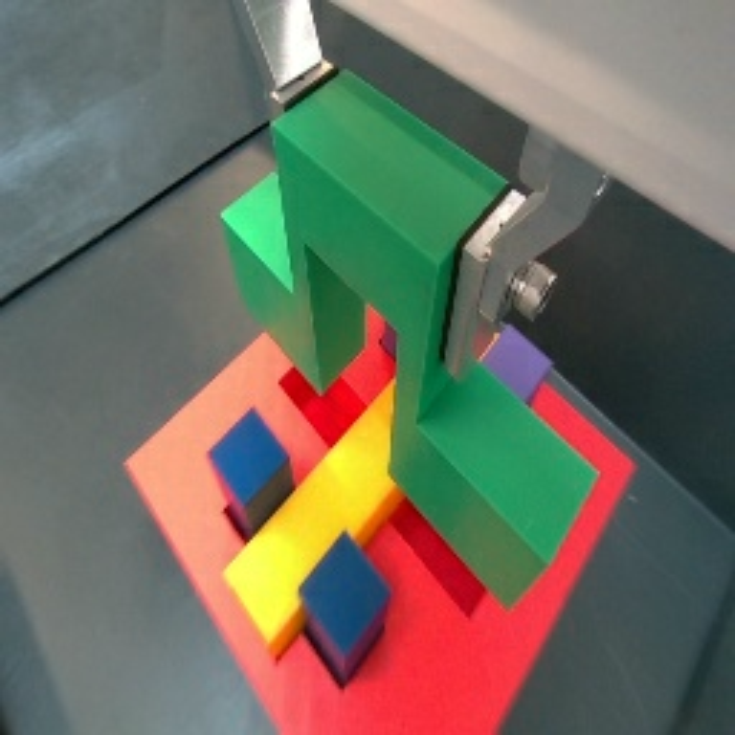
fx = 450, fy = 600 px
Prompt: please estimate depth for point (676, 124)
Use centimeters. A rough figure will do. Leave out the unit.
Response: 6

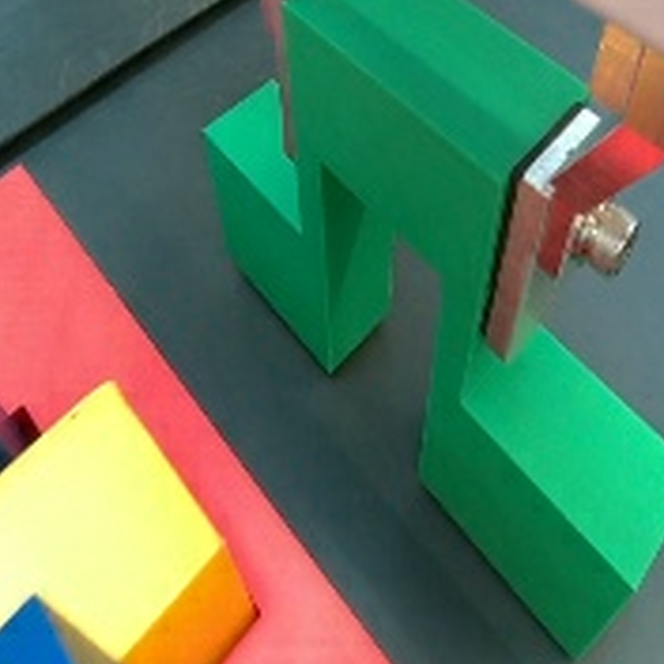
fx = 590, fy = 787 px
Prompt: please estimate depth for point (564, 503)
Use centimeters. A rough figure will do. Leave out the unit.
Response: 14

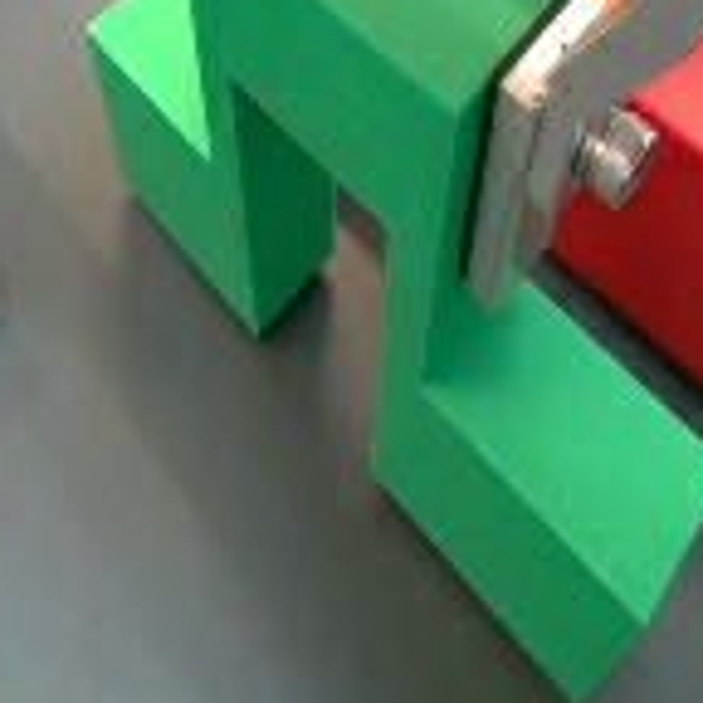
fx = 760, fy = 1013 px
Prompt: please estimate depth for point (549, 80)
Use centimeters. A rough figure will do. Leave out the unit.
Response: 10

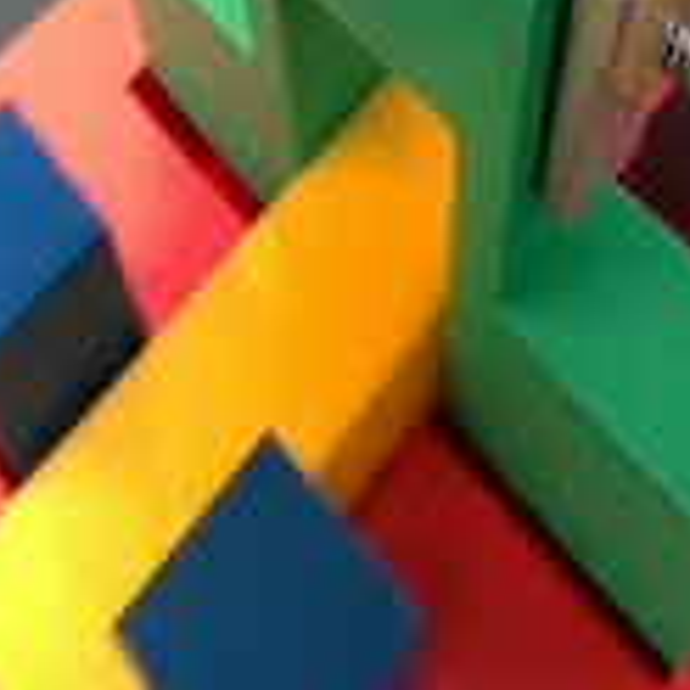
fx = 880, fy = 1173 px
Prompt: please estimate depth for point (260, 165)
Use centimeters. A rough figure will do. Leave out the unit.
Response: 20

